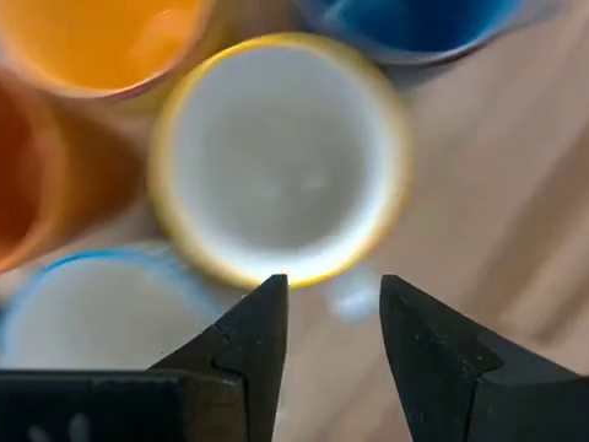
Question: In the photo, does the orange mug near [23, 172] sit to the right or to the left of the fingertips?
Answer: left

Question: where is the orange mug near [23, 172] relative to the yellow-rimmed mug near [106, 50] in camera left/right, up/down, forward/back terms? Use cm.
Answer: left: 5.9, down: 6.1, forward: 2.2

